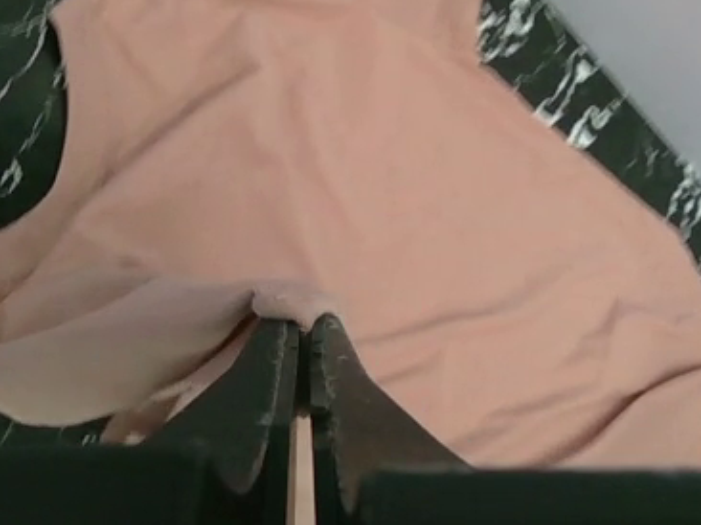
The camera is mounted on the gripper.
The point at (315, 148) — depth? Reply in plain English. The camera is separated from the point at (315, 148) by 47.4cm.
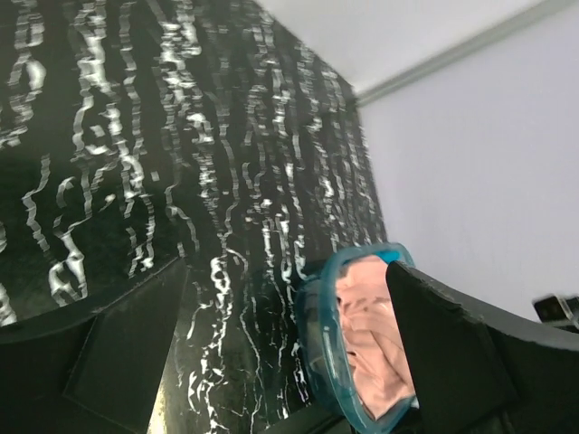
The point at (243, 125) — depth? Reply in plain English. The camera is separated from the point at (243, 125) by 53.0cm.
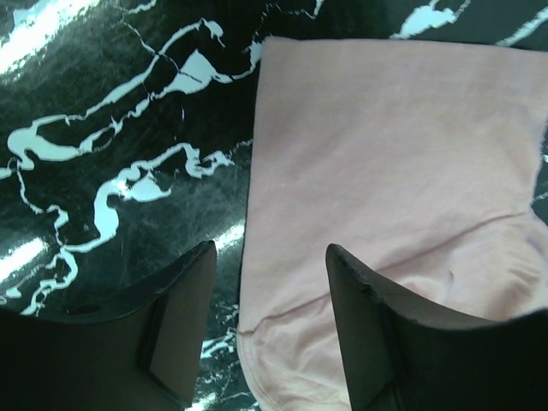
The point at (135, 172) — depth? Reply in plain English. The camera is separated from the point at (135, 172) by 16.1cm.
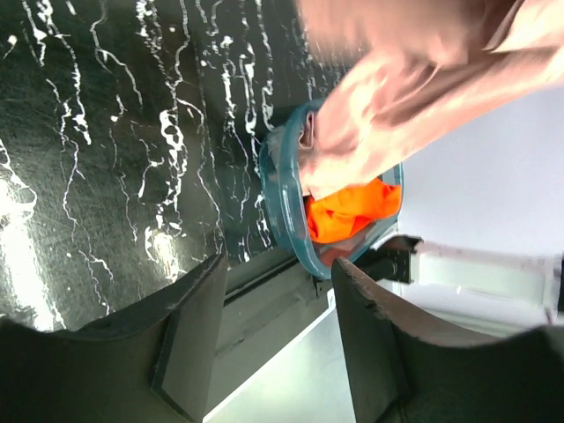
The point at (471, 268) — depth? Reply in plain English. The camera is separated from the point at (471, 268) by 49.4cm.
